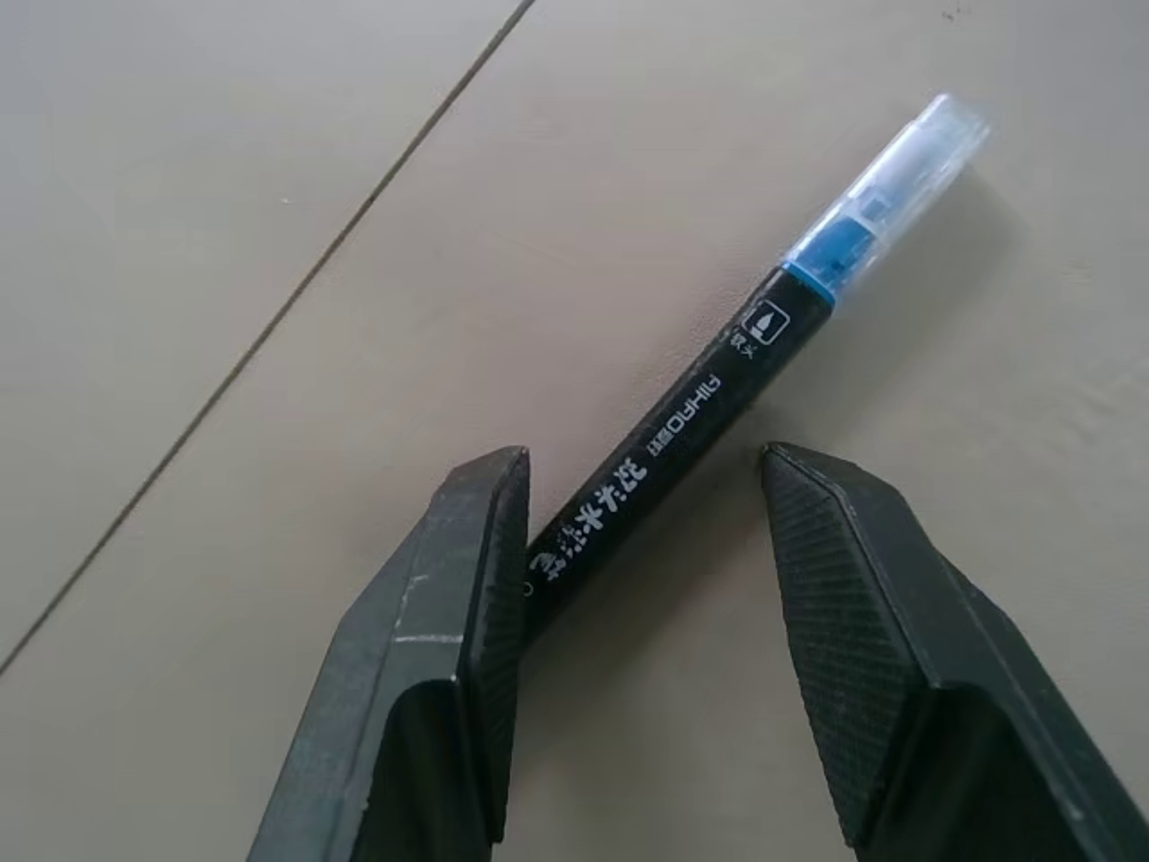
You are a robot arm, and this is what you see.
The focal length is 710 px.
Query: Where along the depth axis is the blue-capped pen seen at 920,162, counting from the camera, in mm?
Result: 93 mm
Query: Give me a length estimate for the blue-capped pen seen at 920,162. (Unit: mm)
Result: 88 mm
